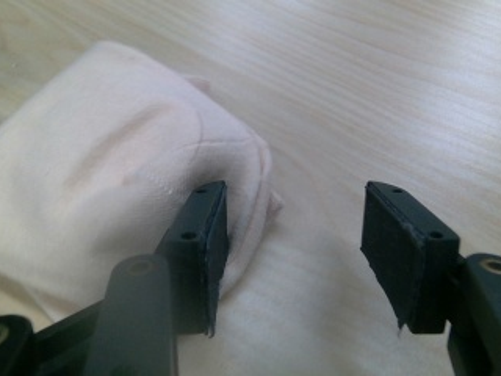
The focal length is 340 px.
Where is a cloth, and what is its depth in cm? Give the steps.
Position in the image: (60, 201)
Edge pixels: (30, 291), (216, 104)
Size in the image = sqrt((216 - 30)^2 + (291 - 104)^2) = 264 px
Actual size ≈ 6.5 cm
Distance from the camera = focal length * actual size / size in the image = 340 * 6.5 / 264 = 8.4 cm
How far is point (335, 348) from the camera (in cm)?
10.4
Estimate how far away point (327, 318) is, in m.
0.108
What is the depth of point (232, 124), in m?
0.095
